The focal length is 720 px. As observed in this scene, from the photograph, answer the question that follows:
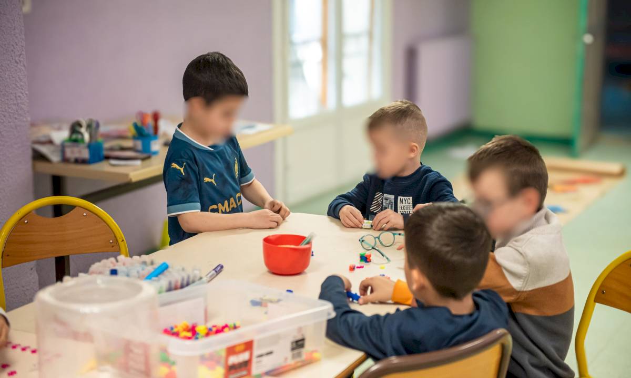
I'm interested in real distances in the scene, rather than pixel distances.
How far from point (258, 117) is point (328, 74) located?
0.77 m

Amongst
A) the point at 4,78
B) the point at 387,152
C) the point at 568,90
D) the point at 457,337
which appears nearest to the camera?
the point at 457,337

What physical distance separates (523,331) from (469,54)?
16.4ft

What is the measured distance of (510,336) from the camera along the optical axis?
1185 mm

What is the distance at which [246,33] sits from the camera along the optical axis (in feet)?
12.6

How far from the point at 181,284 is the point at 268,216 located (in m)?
0.60

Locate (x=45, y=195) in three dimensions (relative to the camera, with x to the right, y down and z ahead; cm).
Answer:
(-106, 2, 283)

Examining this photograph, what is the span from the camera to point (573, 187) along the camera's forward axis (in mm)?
4613

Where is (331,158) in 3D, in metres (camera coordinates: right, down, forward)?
(0.10, -0.20, 4.65)

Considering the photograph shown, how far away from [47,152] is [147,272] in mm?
1440

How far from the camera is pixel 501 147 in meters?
1.52

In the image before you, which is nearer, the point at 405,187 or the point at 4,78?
the point at 405,187

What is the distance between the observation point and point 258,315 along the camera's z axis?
1324 mm

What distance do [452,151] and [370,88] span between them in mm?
977

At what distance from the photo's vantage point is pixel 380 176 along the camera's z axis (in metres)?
1.95

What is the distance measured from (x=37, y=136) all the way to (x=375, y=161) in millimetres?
1488

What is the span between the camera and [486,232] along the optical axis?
48.9 inches

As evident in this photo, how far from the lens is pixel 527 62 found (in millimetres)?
6023

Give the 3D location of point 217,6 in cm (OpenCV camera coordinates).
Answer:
(-50, -93, 366)

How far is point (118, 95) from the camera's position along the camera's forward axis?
3.18 meters

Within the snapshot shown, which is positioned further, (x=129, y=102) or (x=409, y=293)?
(x=129, y=102)

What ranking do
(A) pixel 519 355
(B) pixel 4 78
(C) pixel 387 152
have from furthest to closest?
(B) pixel 4 78, (C) pixel 387 152, (A) pixel 519 355

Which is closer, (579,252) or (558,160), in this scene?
(579,252)
